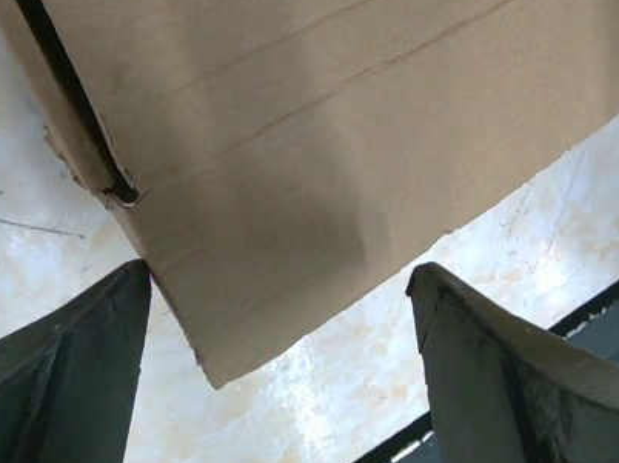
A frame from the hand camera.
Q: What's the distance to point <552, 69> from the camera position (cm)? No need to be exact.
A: 18 centimeters
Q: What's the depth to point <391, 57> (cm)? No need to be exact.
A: 14 centimeters
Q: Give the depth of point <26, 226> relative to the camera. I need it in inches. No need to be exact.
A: 7 inches
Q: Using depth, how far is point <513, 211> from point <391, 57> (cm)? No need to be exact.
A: 19 centimeters
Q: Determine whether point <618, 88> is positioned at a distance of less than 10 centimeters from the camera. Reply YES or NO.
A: NO
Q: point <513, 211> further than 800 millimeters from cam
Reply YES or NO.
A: NO
